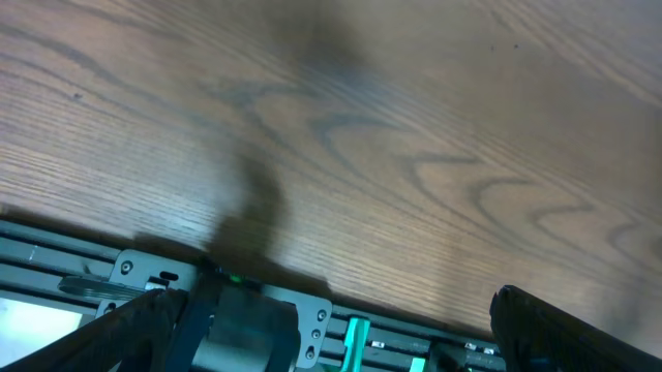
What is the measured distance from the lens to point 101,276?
0.287 metres

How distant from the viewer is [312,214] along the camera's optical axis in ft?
1.179

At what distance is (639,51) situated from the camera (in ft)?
1.625

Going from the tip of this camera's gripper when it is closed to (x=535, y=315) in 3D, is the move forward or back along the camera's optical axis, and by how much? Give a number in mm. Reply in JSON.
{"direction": "back", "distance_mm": 19}

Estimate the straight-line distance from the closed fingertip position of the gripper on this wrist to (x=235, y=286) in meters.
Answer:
0.229

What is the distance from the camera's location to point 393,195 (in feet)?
1.262

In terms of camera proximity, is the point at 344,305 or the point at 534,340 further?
the point at 344,305

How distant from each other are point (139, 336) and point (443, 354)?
36.4 cm

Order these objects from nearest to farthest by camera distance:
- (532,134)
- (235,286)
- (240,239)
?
1. (235,286)
2. (240,239)
3. (532,134)

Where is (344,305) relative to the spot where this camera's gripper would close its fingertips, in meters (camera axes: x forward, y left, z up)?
(0.269, -0.014, -0.094)

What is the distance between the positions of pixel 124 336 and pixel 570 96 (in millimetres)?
559

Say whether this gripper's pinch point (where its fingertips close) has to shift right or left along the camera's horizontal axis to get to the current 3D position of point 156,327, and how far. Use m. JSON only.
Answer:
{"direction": "left", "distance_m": 0.045}

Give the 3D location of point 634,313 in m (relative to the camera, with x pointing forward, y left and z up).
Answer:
(0.476, -0.431, -0.180)

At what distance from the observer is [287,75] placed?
0.357m

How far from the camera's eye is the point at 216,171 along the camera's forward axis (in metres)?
0.336

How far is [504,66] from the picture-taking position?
431 mm

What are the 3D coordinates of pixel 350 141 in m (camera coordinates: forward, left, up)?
(0.373, -0.019, 0.051)

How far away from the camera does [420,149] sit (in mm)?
395

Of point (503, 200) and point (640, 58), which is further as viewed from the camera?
point (640, 58)

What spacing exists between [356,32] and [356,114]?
9.4 cm

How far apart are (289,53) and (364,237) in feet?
0.707

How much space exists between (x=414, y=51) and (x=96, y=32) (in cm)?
33.0

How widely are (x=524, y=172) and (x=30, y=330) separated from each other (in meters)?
0.551

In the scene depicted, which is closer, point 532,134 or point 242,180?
point 242,180

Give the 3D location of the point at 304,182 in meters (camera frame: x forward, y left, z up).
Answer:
(0.359, 0.031, 0.005)

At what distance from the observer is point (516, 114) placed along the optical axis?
1.422ft

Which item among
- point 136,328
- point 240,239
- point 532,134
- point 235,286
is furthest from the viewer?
point 532,134
